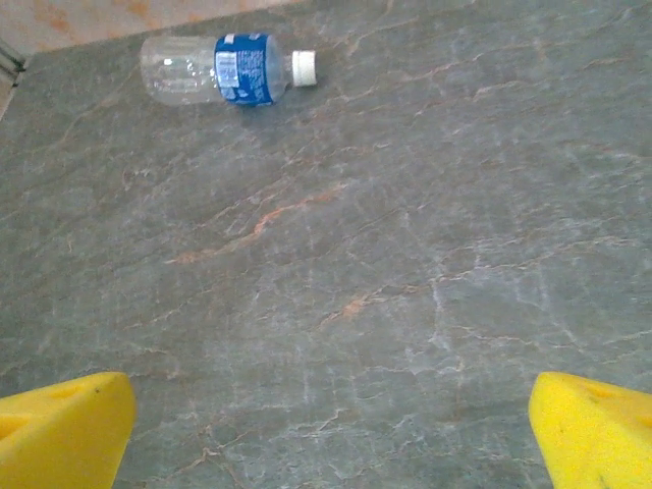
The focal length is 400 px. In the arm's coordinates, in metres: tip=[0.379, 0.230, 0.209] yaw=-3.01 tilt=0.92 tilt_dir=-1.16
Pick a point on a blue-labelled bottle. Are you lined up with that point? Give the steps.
Blue-labelled bottle: pixel (238, 68)
Where the gripper would land if it went straight down: (427, 407)
Error right in the image ≈ -0.132 m
Error up in the image ≈ 0.277 m
Image right, in the arm's axes = (cos(yaw), sin(yaw)) = (cos(-3.01), sin(-3.01)) = (-0.991, -0.131)
Image up, in the arm's axes = (-sin(yaw), cos(yaw)) = (0.131, -0.991)
Move = error right * image right + error up * image up = -0.132 * (-0.991, -0.131) + 0.277 * (0.131, -0.991) = (0.167, -0.257) m
New position = tip + move = (0.379, 0.230) + (0.167, -0.257) = (0.546, -0.027) m
Distance to move = sqrt(0.167^2 + (-0.257)^2) = 0.306 m
Lined up (within 0.02 m)? 0.306 >= 0.02, so no
